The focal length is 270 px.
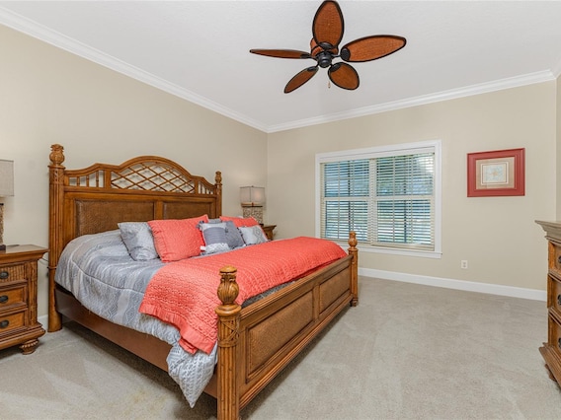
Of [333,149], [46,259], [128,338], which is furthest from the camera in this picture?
[333,149]

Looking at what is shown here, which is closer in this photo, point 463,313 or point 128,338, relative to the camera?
point 128,338

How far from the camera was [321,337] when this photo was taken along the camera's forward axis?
235 cm

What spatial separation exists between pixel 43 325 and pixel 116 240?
109 centimetres

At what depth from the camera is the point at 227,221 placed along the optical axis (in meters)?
3.19

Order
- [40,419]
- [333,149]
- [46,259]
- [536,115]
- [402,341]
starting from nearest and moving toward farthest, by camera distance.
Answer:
[40,419] < [402,341] < [46,259] < [536,115] < [333,149]

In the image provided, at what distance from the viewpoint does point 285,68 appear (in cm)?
310

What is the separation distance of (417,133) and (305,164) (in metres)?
1.90

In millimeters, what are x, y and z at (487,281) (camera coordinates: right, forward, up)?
(2748, 3439, -948)

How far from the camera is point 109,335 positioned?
2.05 m

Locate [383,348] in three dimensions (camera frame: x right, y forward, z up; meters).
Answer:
(0.84, 2.14, -1.12)

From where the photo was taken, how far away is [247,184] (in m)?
4.90

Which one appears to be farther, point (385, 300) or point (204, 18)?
point (385, 300)

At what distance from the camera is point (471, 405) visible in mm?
1504

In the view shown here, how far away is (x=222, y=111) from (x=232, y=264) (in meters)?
3.23

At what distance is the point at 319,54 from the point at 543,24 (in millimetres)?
2058

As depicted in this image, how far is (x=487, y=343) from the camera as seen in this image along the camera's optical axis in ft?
7.13

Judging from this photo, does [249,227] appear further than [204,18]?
Yes

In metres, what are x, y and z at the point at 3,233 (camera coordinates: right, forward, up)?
(-2.35, 2.41, -0.20)

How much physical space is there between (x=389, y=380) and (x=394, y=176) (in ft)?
10.2

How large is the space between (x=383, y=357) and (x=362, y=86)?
3148 mm

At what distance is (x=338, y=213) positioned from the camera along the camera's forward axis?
472 cm

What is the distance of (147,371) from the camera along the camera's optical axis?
1927 mm
